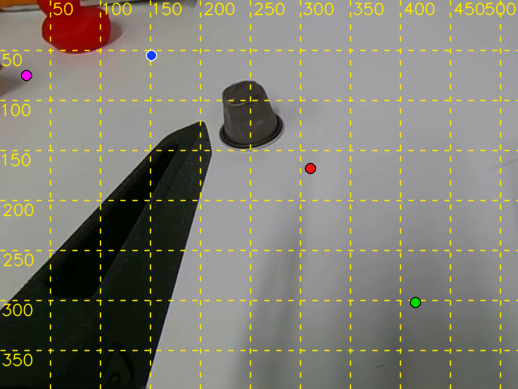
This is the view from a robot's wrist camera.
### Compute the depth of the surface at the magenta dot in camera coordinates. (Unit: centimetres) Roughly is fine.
The surface at the magenta dot sits about 39 cm away.

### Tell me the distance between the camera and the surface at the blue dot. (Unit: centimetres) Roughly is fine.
Roughly 39 cm from the viewpoint.

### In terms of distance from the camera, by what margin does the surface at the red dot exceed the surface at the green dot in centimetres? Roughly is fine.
Close to 7 cm.

